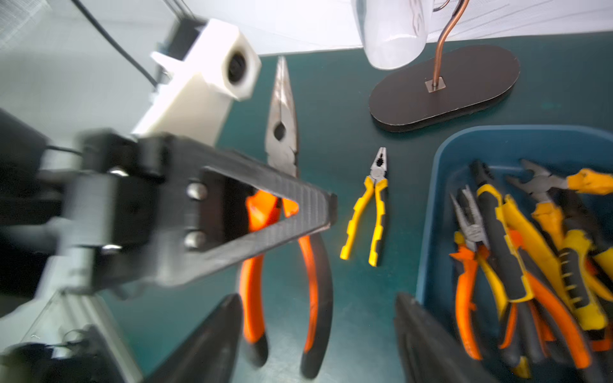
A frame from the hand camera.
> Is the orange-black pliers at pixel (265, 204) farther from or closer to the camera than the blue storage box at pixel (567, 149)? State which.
Closer
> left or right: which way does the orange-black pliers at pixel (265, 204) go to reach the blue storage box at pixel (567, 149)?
Right
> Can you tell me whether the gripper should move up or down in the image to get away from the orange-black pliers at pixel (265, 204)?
Down
